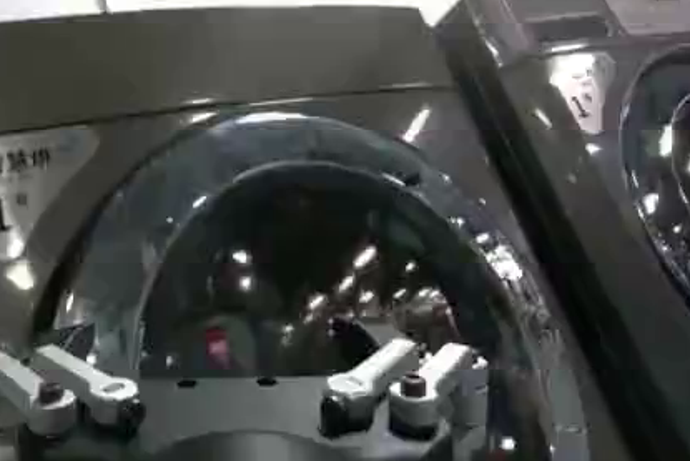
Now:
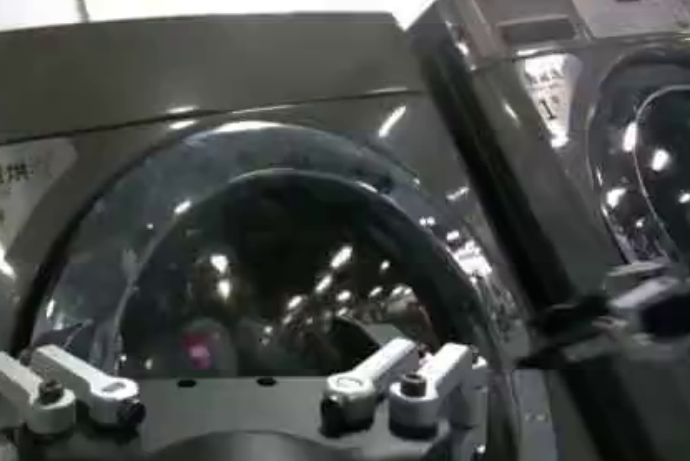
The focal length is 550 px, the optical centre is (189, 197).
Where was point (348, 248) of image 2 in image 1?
[373, 247]
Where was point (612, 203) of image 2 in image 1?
[649, 207]
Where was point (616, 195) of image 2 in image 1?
[652, 198]
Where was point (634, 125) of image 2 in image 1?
[670, 125]
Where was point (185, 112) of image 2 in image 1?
[209, 102]
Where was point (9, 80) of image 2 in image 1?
[34, 68]
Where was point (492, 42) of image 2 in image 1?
[522, 39]
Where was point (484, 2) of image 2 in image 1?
out of view
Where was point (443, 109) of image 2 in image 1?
[470, 106]
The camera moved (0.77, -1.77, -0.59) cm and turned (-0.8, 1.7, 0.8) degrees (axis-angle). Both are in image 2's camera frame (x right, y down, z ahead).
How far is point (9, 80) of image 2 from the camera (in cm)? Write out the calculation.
Match in image 1: (34, 68)
Lens distortion: small
With the camera's turn undone = (34, 68) rotated by (0.8, -1.7, -0.8) degrees = (14, 61)
Disparity in y = 61 − 80 = -19 px
Pixels from centre = 61 − 197 = -136 px
Depth = (focal length × move down − pixels from centre × move ahead) / disparity = (550 × (-1.77) − (-136) × (-0.59)) / (-19) = (-973.5 − 80.24) / (-19) = -1053.74 / (-19) = 55.5 cm
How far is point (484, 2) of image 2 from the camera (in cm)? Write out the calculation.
Match in image 1: out of view, so can't triangulate
Estimated depth ≈ 82.3 cm
